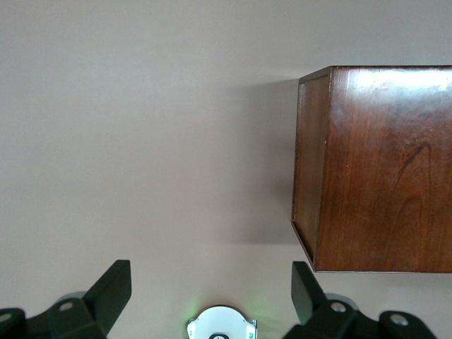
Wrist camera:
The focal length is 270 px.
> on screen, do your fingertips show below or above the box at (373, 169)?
The fingertips appear below the box at (373, 169) in the image.
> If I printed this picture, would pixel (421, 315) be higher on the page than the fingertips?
No.
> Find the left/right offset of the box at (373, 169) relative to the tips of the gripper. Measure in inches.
Roughly 10 inches right.
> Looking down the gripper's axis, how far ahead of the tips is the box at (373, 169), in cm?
I'd say 28 centimetres.
